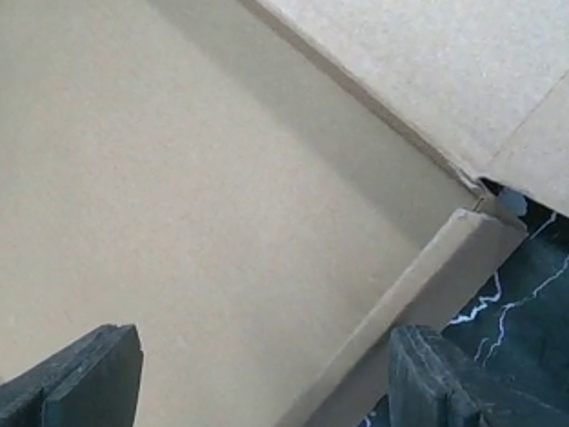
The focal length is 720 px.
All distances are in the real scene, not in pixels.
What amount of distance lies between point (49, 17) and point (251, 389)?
16.4cm

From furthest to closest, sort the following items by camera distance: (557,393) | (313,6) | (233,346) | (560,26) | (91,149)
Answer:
(91,149), (233,346), (557,393), (313,6), (560,26)

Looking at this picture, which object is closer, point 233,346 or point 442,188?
point 442,188

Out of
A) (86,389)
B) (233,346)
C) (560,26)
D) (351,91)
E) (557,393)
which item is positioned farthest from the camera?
(233,346)

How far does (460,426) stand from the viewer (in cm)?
9.0

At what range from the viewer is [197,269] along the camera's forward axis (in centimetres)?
23.9

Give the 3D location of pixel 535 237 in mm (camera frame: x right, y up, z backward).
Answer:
(68, -6, -191)

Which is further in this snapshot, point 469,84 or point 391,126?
point 391,126

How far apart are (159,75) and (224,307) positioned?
85 millimetres

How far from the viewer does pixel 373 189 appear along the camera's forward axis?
0.697 feet

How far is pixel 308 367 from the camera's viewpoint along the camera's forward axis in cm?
21.7

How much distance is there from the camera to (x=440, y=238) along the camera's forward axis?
14.1 cm

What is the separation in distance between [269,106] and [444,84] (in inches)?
3.71

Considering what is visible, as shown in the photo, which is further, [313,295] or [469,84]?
[313,295]

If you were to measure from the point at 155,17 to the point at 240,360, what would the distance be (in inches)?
4.86

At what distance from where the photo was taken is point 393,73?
0.150 metres

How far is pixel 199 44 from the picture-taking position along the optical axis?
0.809 ft

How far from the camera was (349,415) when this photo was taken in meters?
0.184

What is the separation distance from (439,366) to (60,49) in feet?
0.708

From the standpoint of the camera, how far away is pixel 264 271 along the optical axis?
0.227 metres

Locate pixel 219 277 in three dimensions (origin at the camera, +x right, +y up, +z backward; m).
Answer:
(-0.021, -0.021, -0.235)

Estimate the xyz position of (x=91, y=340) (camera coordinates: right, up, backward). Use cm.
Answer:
(-3.5, -2.3, -12.9)

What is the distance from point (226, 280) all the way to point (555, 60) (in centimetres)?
13.0
